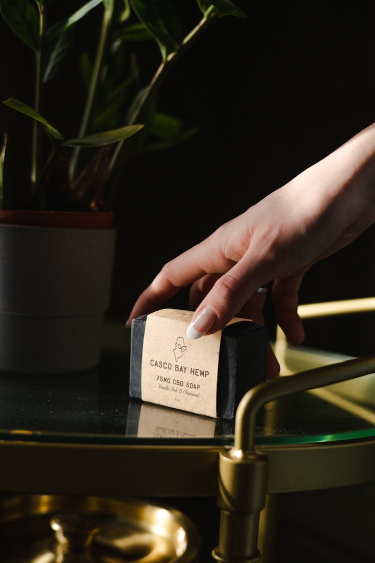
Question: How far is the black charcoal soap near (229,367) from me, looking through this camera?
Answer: Approx. 62.9 centimeters

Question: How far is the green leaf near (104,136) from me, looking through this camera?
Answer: Approx. 69.9 centimeters

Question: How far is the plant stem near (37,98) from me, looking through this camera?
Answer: Approx. 77.3 centimeters

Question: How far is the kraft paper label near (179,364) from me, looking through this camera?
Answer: Approx. 64.9 centimeters

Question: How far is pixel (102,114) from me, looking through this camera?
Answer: Approx. 87.1 centimeters

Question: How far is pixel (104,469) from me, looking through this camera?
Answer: Approx. 58.4 centimeters

